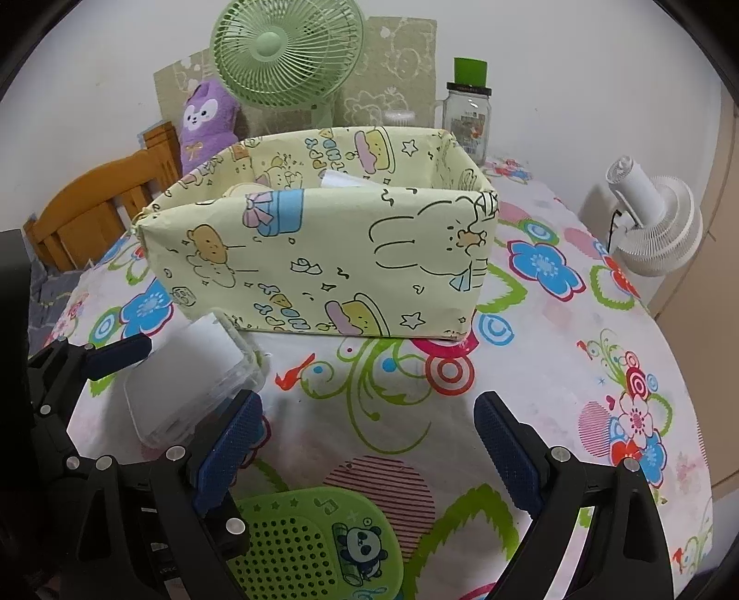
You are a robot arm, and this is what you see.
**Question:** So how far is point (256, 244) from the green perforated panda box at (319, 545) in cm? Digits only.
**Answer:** 14.0

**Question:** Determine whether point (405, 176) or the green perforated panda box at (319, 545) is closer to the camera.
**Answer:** green perforated panda box at (319, 545)

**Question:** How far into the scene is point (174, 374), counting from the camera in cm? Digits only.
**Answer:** 13.0

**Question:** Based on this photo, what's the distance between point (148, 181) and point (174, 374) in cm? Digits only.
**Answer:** 68.3

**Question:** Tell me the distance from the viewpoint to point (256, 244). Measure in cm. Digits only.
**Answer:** 12.1

